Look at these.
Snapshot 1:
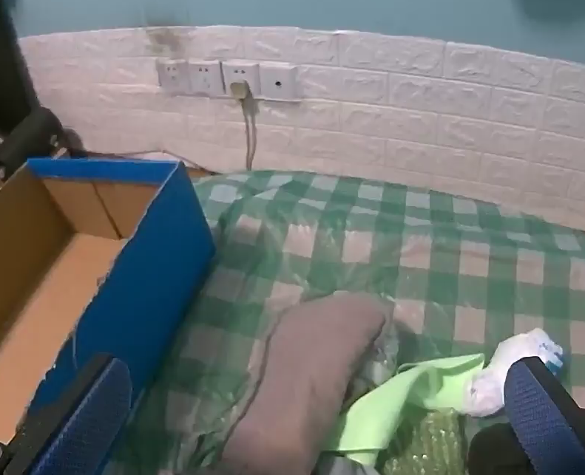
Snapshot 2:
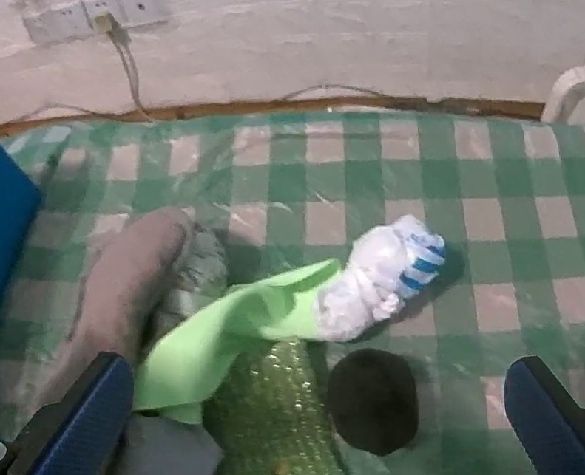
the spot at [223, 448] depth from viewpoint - 24.9 centimeters
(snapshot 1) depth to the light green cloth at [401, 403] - 30.4 centimeters
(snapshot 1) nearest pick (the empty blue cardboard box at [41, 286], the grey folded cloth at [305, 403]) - The grey folded cloth
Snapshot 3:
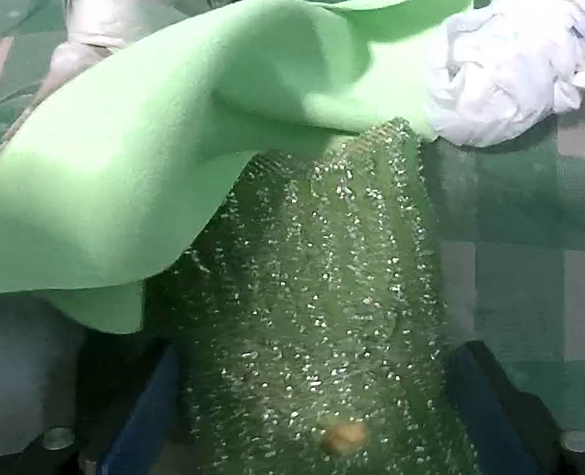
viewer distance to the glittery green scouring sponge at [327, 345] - 10.3 centimeters
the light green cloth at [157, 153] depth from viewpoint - 7.8 centimeters
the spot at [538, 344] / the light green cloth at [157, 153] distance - 10.9 centimeters
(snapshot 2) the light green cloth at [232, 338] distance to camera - 27.0 centimeters
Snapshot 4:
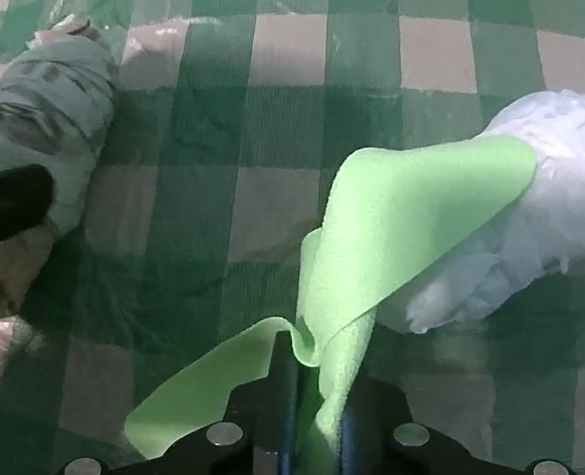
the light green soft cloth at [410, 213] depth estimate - 9.6 centimeters
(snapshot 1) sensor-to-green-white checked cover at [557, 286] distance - 39.7 centimeters
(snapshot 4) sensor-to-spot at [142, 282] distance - 15.1 centimeters
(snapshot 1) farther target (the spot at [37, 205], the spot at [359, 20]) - The spot at [359, 20]
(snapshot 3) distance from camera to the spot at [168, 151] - 7.9 centimeters
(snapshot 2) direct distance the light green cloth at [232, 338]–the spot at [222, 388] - 3.2 centimeters
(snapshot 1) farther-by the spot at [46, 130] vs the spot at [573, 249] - 67.1 centimeters
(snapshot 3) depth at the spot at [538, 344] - 11.2 centimeters
